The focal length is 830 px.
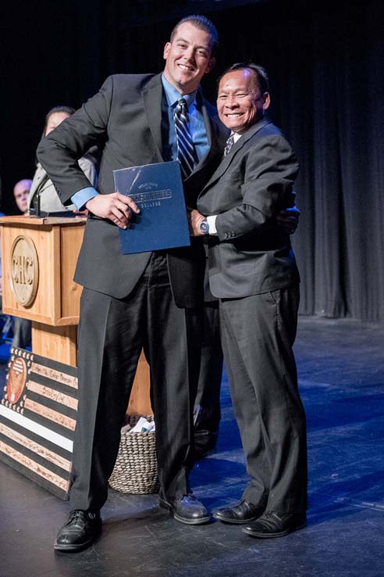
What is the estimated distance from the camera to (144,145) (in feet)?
8.75

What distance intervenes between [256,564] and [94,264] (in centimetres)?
106

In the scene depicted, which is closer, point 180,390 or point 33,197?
point 180,390

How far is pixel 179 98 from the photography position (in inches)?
107

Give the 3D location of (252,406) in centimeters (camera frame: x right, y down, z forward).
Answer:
(20, 40, 279)

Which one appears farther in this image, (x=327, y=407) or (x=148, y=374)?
(x=327, y=407)

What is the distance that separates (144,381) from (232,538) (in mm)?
1038

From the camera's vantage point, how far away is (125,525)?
9.24ft

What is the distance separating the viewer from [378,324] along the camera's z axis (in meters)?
7.23

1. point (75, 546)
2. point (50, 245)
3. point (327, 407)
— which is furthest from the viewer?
point (327, 407)

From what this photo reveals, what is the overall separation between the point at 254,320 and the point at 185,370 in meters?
0.34

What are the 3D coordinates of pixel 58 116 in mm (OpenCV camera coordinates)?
(-693, -891, 4285)

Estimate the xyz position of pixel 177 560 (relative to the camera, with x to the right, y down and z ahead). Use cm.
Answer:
(-4, 82, 249)

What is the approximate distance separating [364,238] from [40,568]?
5477 millimetres

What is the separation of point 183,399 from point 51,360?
741mm

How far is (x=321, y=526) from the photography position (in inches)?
109

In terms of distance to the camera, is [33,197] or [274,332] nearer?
[274,332]

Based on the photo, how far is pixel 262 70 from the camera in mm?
2684

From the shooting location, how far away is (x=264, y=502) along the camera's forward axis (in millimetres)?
2814

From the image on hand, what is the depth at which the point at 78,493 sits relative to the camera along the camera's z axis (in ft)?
8.80

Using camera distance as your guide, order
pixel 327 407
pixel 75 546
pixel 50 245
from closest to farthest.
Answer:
pixel 75 546
pixel 50 245
pixel 327 407

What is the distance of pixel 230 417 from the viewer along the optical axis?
433 centimetres

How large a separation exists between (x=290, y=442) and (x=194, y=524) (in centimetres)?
44
